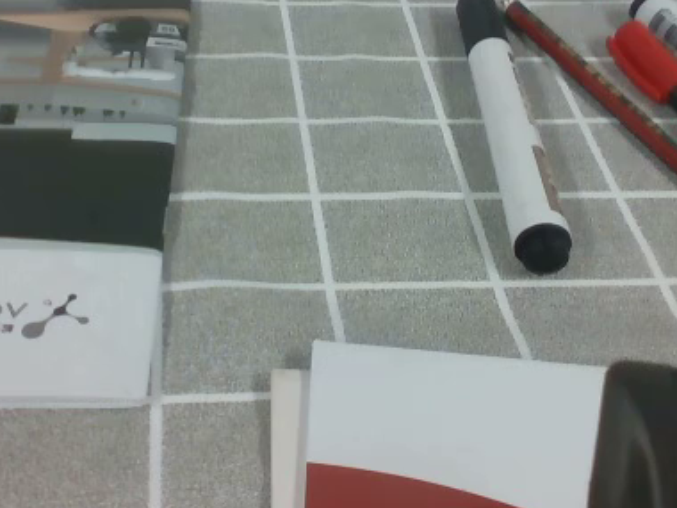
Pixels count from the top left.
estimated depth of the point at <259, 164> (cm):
34.1
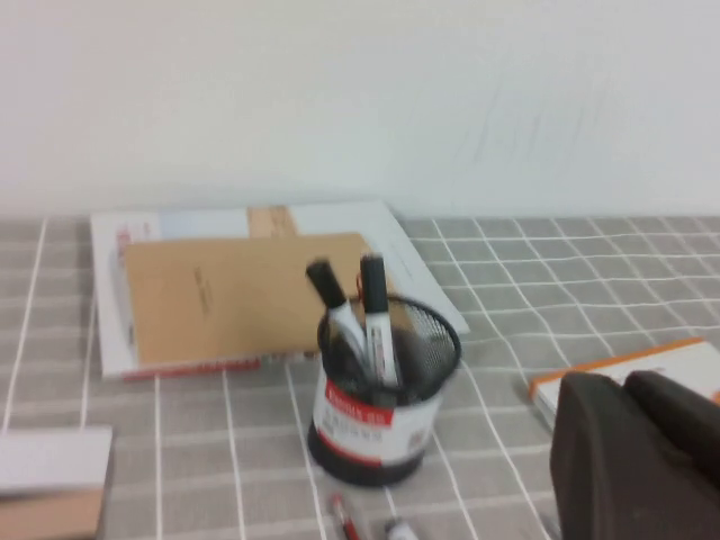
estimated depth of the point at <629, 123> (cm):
73.5
